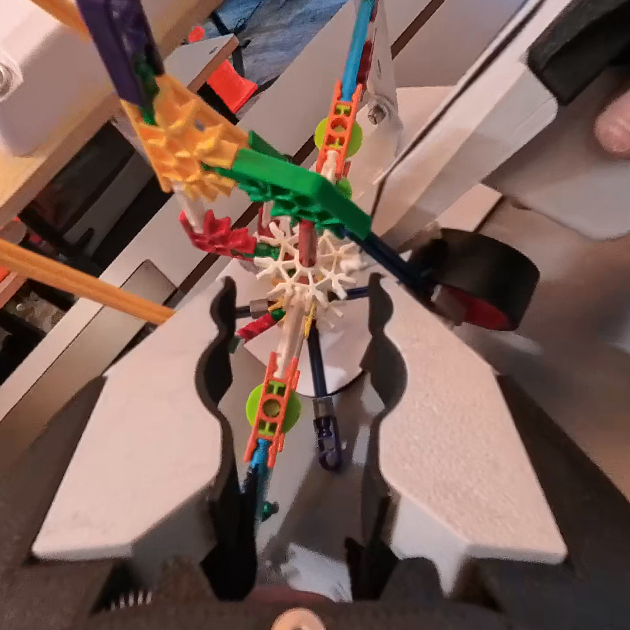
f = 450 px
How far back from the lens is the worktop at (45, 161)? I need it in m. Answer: Looks like 0.155 meters.
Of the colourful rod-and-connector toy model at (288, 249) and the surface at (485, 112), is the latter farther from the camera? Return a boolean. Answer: false
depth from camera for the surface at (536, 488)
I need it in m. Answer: It's 0.070 meters away.
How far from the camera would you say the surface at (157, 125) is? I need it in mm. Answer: 100 millimeters from the camera.
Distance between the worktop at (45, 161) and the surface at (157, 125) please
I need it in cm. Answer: 8.1 centimeters
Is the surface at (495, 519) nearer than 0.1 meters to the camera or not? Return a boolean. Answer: true
